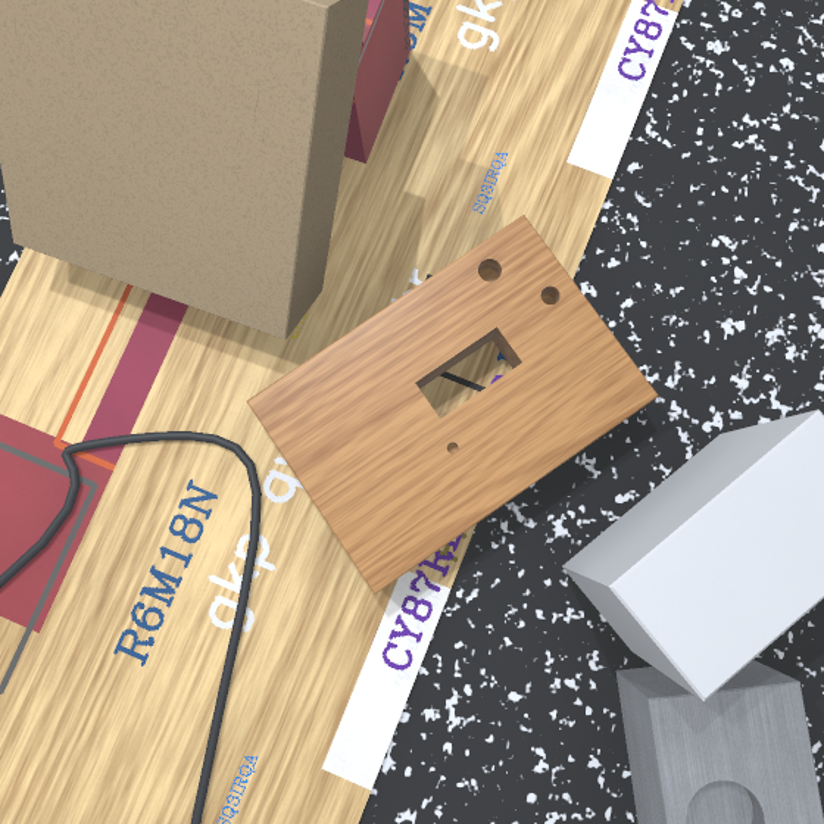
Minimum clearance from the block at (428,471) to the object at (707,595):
2.7 cm
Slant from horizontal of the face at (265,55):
48 degrees
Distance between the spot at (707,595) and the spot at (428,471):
9.7 cm
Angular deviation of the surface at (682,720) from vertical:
90 degrees
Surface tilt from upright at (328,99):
0 degrees
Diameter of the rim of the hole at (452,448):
0.4 cm
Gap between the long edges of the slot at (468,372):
1.6 cm
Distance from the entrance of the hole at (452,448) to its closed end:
0.4 cm
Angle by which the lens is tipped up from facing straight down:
7 degrees
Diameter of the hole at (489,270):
0.8 cm
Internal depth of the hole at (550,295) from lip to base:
1.1 cm
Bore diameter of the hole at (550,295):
0.7 cm
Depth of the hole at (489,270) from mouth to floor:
1.0 cm
